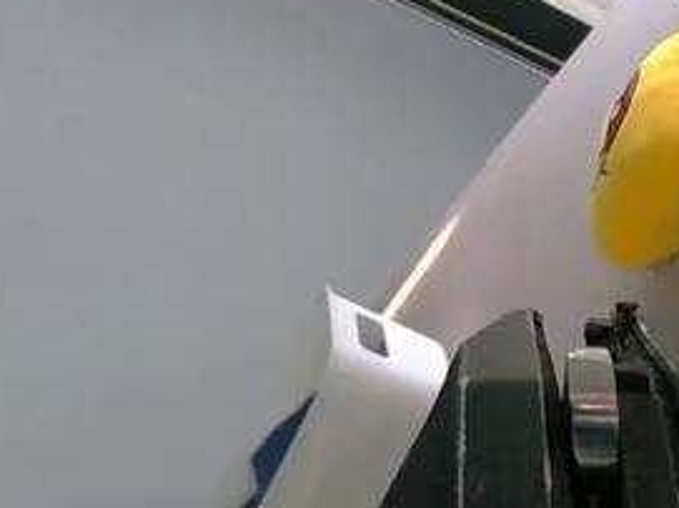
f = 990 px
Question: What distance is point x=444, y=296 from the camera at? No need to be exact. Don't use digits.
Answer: Sixty-seven centimetres

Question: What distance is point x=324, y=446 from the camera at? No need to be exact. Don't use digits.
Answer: Fifty-six centimetres

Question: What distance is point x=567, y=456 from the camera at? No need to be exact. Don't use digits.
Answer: Seven centimetres

